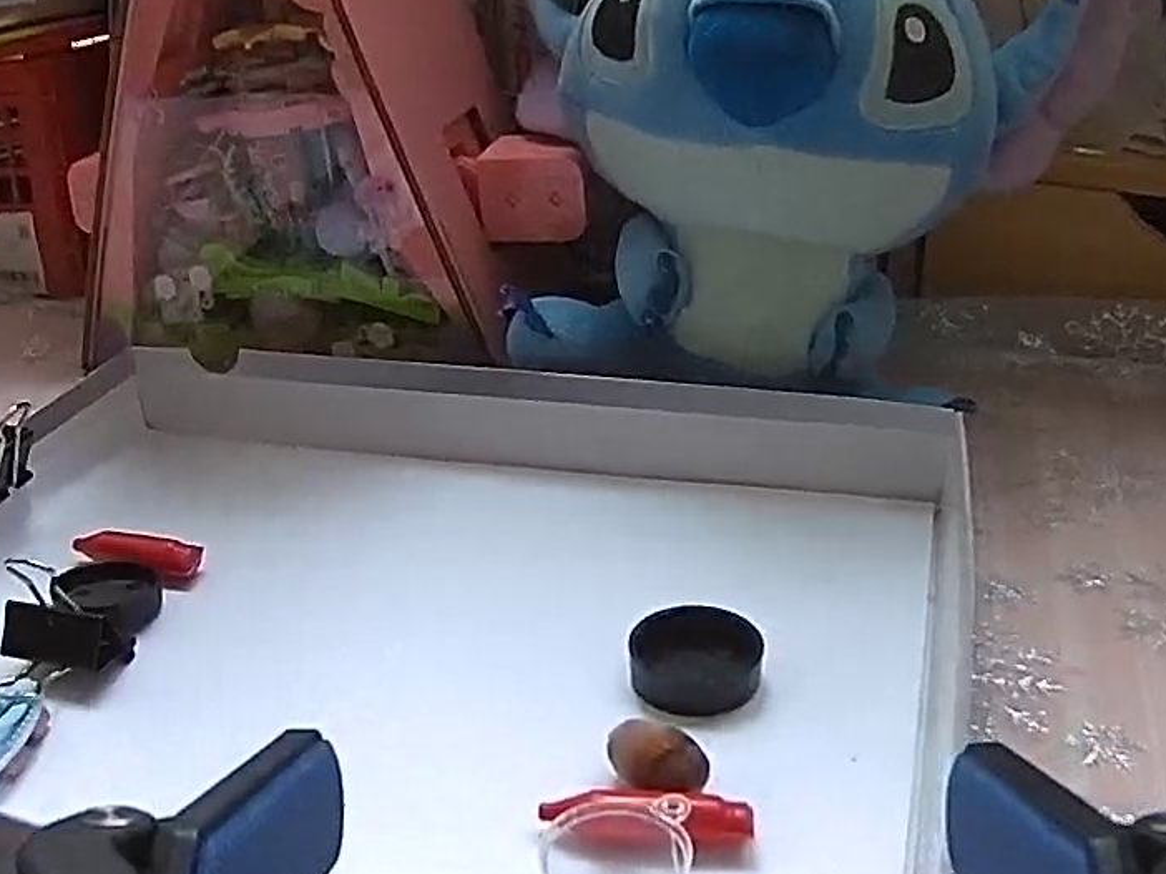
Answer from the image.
- would the black round cap located at (693, 660) be more than 1 cm across
True or false?
- true
- Need depth of the black round cap located at (693, 660) from the camera.
- 30.7 cm
